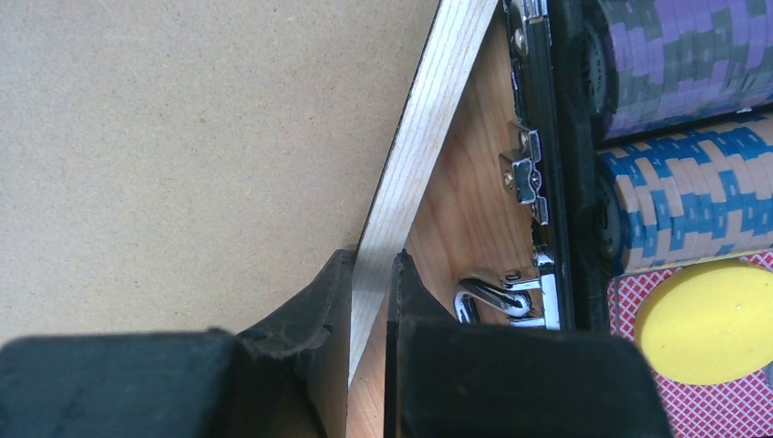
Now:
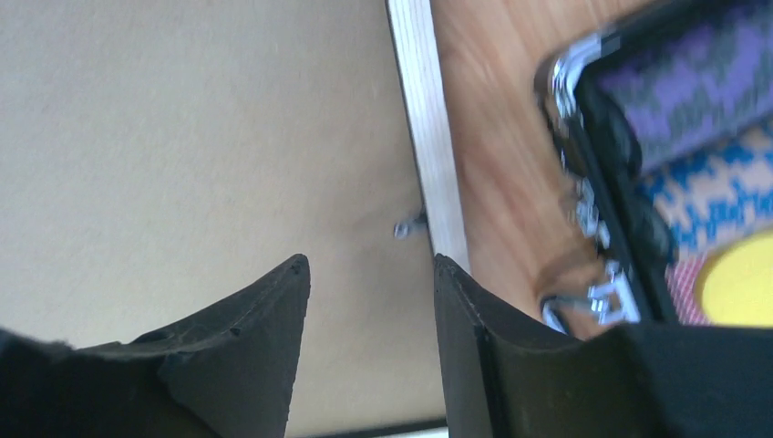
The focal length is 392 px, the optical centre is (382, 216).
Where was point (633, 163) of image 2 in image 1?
[603, 117]
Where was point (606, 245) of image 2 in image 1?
[542, 222]
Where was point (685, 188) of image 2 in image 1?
[659, 169]
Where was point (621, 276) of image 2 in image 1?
[551, 271]
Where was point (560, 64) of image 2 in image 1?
out of view
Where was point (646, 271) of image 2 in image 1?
[584, 272]
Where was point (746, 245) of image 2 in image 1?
[713, 272]
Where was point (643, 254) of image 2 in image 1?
[585, 247]
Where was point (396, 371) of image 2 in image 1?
hidden
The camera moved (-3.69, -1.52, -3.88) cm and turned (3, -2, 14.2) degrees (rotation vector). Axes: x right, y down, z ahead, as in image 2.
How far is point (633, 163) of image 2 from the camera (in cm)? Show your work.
In image 1: (603, 117)
Lens distortion: small
With the camera's turn undone = (603, 117) rotated by (-3, 2, -14.2) degrees = (589, 84)
Shift in y = 84 - 163 = -79 px
Pixels from centre = 84 - 216 = -132 px
Depth = (focal length * move down - pixels from centre * move ahead) / shift = (392 * (-1.52) - (-132) * (-3.88)) / (-79) = (-595.84 - 512.16) / (-79) = -1108 / (-79) = 14.0 cm
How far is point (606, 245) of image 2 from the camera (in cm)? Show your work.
In image 1: (542, 222)
Lens distortion: small
With the camera's turn undone = (542, 222) rotated by (-3, 2, -14.2) degrees = (557, 201)
Shift in x = 557 - 606 = -49 px
Pixels from centre = 557 - 382 = 175 px
Depth = (focal length * move right - pixels from centre * move ahead) / shift = (392 * (-3.69) - 175 * (-3.88)) / (-49) = (-1446.48 - (-679)) / (-49) = -767.48 / (-49) = 15.7 cm
